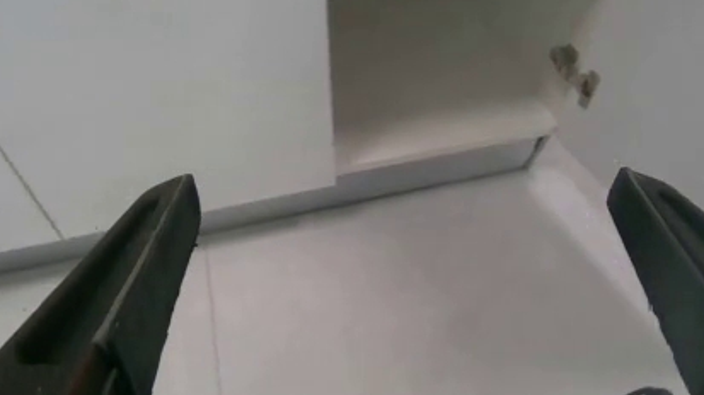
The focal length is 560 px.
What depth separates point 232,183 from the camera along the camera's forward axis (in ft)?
2.51

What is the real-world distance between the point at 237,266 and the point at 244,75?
1.076 ft

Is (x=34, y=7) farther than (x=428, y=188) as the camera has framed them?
No

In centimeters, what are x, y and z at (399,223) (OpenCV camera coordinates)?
(7.8, 4.3, 90.6)

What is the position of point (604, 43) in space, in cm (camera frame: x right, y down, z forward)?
(33.6, -20.5, 73.7)

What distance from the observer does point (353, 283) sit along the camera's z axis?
83.2cm

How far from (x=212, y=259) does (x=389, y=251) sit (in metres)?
0.27

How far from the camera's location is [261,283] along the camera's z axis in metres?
0.84

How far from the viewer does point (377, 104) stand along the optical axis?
0.91 metres

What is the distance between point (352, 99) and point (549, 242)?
1.285ft

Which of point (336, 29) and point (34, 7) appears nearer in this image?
point (34, 7)

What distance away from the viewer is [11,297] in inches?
32.64

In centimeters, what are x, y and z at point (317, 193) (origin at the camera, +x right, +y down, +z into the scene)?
(-5.3, -0.6, 88.9)

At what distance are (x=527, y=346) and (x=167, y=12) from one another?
61.1 centimetres

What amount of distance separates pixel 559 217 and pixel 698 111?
0.32 meters

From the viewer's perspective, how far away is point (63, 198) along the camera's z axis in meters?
0.71

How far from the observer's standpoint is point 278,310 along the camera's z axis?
0.80 m

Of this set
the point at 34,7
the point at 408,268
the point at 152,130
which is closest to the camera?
the point at 34,7

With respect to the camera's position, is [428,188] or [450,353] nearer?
[450,353]

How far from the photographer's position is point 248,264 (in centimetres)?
85.7

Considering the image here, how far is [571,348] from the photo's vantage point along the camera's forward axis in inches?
29.85

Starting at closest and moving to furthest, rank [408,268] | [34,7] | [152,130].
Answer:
[34,7] < [152,130] < [408,268]

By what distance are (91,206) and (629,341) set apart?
75.5cm
